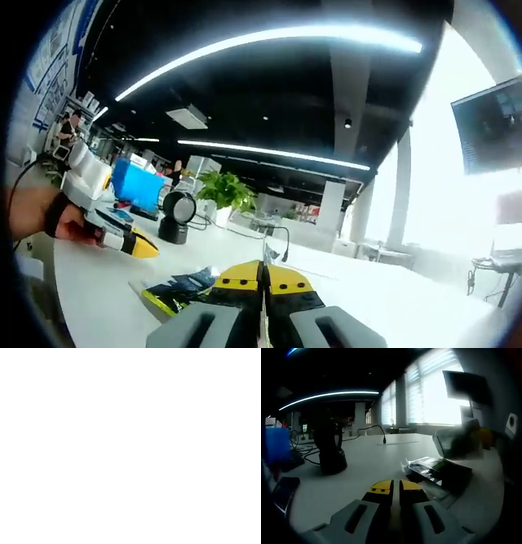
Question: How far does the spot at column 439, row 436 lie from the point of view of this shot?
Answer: About 217 mm.

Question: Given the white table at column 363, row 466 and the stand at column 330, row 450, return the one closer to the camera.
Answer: I'd say the stand.

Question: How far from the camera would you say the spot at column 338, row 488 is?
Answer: It's 120 mm away.

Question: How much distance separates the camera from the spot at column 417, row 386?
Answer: Estimated at 1772 mm.

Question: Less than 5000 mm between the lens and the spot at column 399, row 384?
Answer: Yes.

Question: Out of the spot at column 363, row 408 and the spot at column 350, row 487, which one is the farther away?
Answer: The farther one is the spot at column 363, row 408.

